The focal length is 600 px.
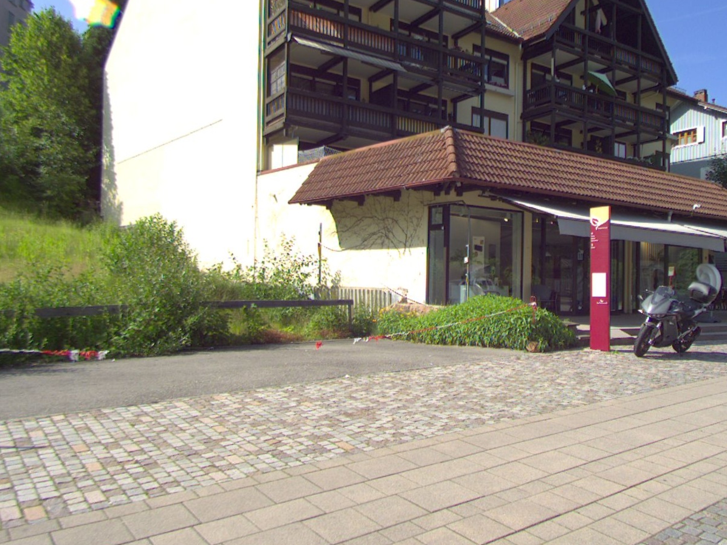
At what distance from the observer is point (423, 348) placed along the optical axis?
36.6 feet

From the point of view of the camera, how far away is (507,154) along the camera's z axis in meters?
14.7

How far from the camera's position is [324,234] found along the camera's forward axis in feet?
60.3

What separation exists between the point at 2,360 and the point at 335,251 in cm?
964

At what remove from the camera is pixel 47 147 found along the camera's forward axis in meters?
34.2

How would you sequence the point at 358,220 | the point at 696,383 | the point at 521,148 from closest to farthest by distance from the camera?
the point at 696,383, the point at 521,148, the point at 358,220

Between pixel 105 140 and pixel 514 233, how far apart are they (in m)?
26.4

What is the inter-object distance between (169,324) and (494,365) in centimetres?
627

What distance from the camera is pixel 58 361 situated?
10.1m

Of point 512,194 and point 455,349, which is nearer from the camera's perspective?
point 455,349

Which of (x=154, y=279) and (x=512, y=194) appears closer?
(x=154, y=279)

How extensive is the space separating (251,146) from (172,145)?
7091 millimetres

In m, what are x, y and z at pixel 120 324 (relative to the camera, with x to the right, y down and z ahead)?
(-4.29, 0.90, 10.98)

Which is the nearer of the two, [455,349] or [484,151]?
[455,349]

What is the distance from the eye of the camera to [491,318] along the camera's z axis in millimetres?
11085

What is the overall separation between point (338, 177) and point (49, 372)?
9458mm

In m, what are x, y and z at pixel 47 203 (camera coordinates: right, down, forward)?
(-16.86, -3.56, 33.46)

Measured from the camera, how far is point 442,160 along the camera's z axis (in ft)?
44.3

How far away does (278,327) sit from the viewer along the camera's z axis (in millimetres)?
14946

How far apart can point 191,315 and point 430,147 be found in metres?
6.63

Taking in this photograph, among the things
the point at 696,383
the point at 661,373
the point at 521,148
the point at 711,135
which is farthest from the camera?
the point at 711,135

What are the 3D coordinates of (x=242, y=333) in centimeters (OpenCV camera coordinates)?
(-247, 121, 1266)

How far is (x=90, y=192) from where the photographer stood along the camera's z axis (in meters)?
36.0
